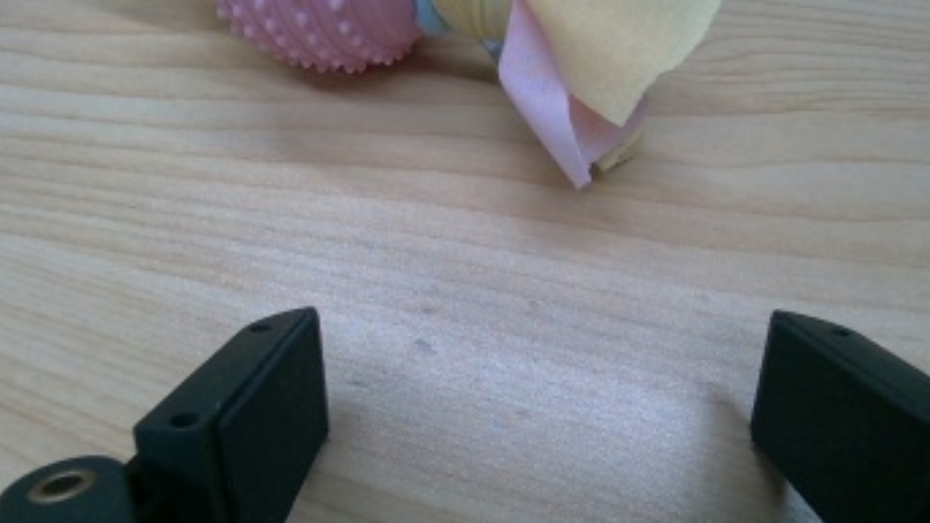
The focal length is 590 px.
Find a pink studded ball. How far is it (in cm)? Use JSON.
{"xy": [326, 33], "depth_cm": 12.0}
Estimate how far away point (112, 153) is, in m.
0.132
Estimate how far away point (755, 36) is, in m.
0.151
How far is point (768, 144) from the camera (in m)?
0.133
